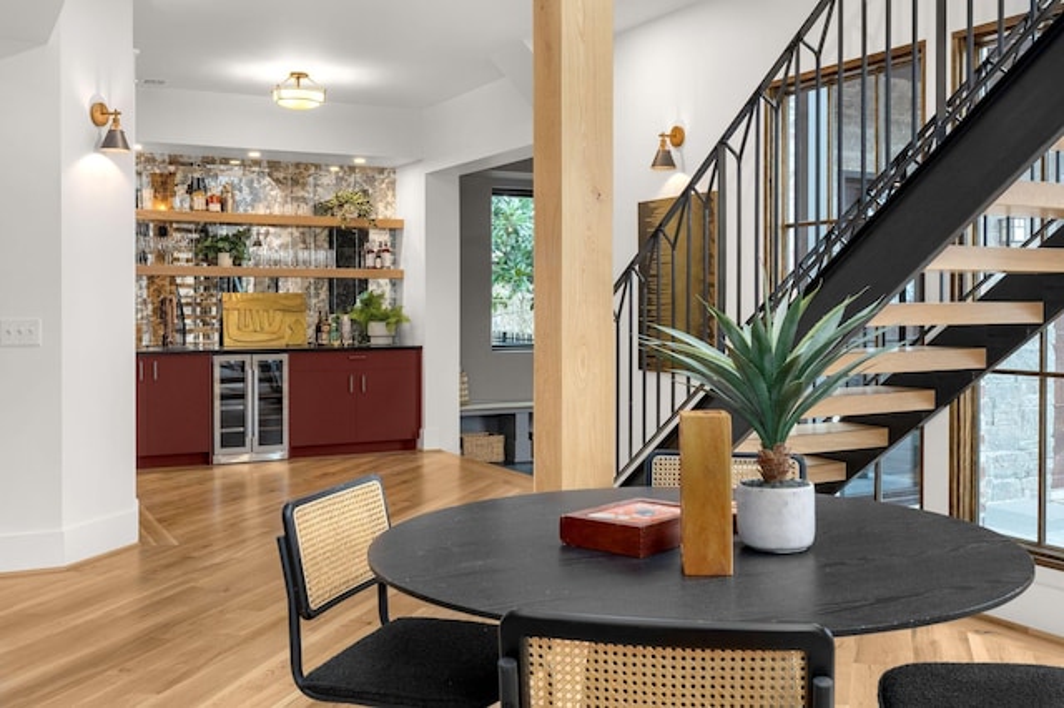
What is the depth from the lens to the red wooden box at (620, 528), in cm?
224.6
